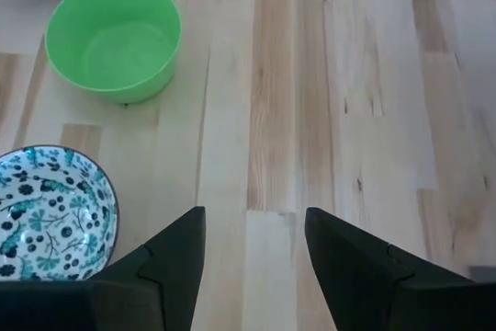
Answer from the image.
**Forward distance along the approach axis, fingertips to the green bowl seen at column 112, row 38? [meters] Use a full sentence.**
Moving straight along its axis, the tool tip reaches the level of the green bowl seen at column 112, row 38 after 0.237 meters.

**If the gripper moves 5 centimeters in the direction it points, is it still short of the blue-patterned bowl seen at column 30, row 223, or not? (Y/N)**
Y

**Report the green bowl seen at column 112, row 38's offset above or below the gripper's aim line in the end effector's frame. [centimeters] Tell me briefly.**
It's 7.4 centimeters up in the gripper's frame.

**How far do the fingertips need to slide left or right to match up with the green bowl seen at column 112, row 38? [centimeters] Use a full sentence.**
In the left-right direction, the green bowl seen at column 112, row 38 is displaced from the claw by 13.0 centimeters to the left.

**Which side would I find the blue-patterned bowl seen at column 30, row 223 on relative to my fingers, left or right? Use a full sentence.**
Relative to the gripper, the blue-patterned bowl seen at column 30, row 223 is on the left.

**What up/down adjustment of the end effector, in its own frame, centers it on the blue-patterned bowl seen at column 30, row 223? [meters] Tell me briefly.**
The gripper should go 0.073 meters down.

